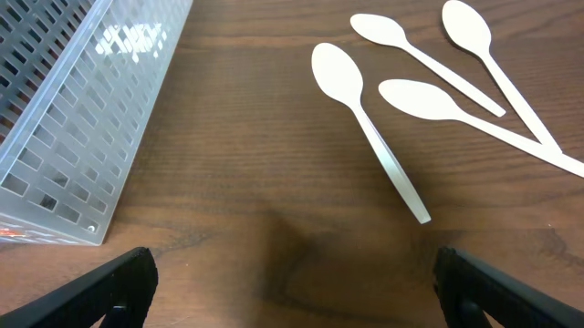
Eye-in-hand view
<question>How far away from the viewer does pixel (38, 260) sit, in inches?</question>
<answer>It's roughly 7.7in from the lens.</answer>
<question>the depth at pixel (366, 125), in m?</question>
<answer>I'd say 0.230m.</answer>
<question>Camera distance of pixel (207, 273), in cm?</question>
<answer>It's 18.3cm away.</answer>
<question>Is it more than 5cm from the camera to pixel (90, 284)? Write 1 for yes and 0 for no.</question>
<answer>1</answer>
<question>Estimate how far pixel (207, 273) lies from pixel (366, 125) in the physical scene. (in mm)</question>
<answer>Just about 155mm.</answer>
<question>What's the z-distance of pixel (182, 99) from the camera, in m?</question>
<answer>It's 0.258m away.</answer>
